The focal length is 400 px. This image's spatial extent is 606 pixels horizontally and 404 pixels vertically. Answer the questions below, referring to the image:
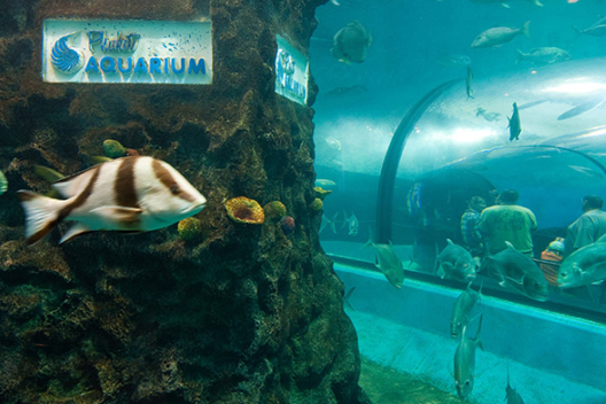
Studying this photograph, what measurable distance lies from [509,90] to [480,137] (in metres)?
1.51

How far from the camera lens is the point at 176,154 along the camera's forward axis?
342cm

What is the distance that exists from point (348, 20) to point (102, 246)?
17.5 m

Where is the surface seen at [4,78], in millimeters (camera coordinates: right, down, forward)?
(-2417, -1043, 3621)

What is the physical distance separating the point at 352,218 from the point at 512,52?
17.2 metres

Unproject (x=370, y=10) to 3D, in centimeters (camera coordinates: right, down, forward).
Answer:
(303, -851, 1678)

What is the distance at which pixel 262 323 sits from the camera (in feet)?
10.3

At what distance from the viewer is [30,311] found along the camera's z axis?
3132mm

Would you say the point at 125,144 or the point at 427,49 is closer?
the point at 125,144

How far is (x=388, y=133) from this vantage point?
11.7 metres

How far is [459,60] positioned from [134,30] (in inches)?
549

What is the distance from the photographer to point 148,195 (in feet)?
6.25

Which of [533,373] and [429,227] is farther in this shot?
[429,227]

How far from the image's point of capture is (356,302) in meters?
8.21

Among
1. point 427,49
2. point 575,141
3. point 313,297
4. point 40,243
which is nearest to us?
point 40,243

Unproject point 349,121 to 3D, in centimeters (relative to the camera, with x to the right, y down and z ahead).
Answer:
(182, -308, 1471)

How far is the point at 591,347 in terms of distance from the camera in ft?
15.8

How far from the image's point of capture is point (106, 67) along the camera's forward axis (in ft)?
11.3

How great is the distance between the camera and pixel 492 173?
8.56m

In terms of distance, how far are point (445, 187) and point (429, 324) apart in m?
3.49

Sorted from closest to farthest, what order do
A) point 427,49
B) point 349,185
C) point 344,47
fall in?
point 344,47 < point 349,185 < point 427,49

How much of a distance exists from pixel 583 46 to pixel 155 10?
26.7 metres

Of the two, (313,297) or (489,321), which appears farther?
(489,321)
